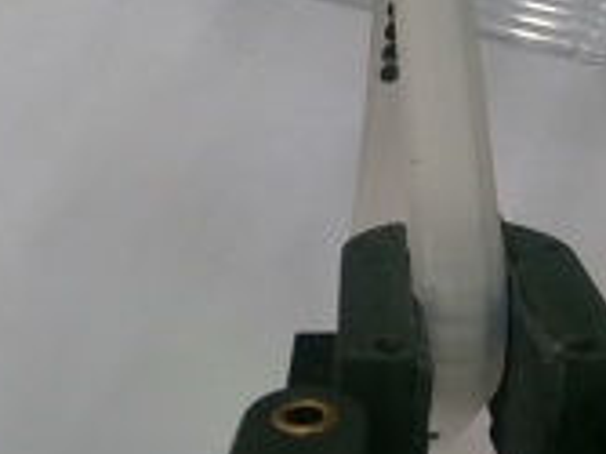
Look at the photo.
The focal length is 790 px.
* **spatial distance the surface at x=59, y=1 to the surface at x=205, y=292:** 20.6cm
* **the surface at x=59, y=1 depth (from camera):** 42.2cm
* **camera range to the surface at x=448, y=230:** 9.9cm
* **distance from camera to the case at x=433, y=121:** 11.3cm
* **the surface at x=143, y=59 depth (from camera):** 38.4cm
* **depth of the surface at x=205, y=292:** 30.1cm
* **further back: the surface at x=408, y=361 or the surface at x=114, y=208:** the surface at x=114, y=208
